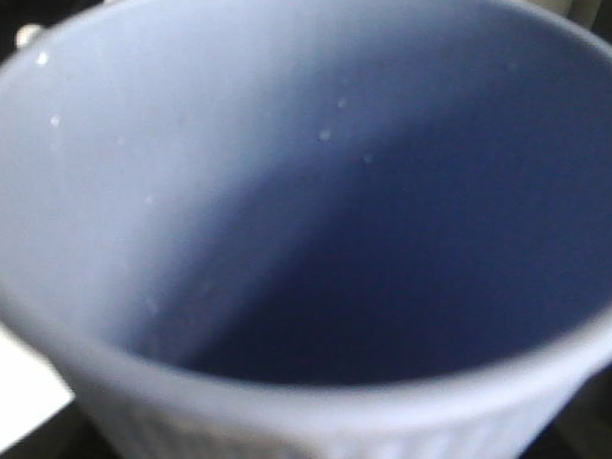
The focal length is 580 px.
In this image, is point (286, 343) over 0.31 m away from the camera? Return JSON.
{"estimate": false}

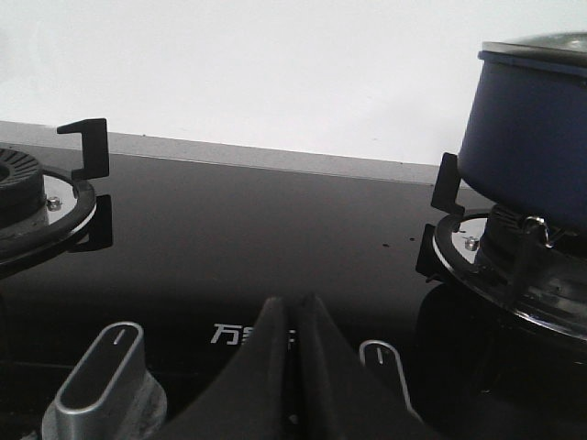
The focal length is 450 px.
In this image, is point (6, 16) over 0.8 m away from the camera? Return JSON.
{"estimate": false}

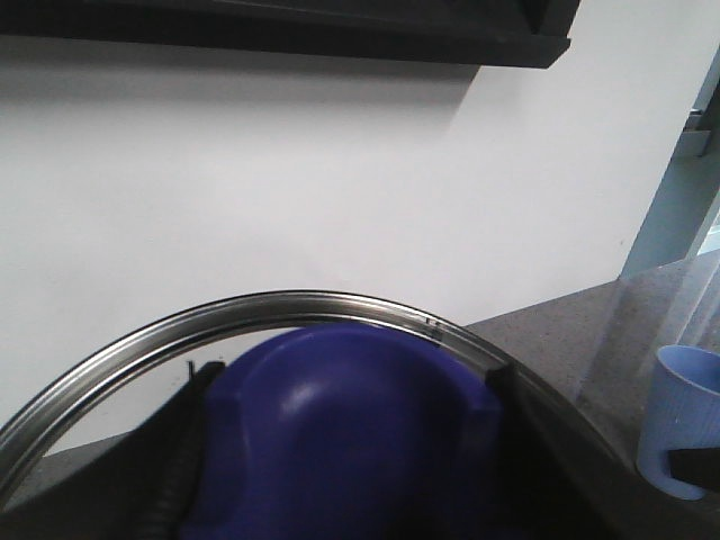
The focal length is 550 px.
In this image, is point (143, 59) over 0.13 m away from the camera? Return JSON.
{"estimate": true}

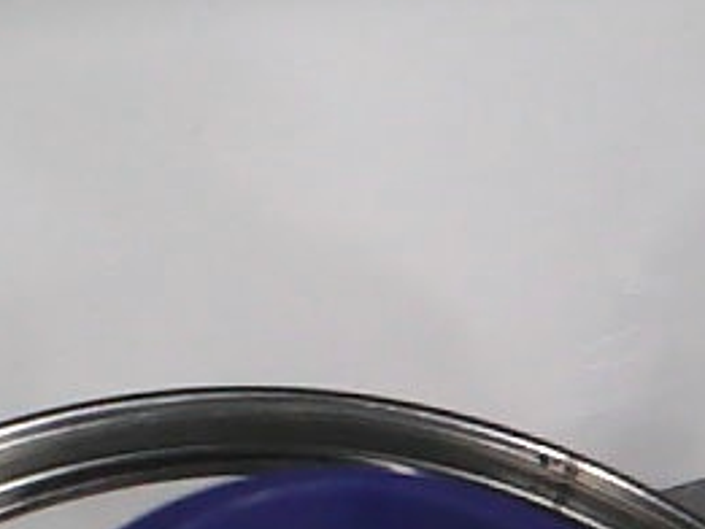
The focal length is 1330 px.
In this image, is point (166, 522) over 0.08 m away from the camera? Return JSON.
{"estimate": true}

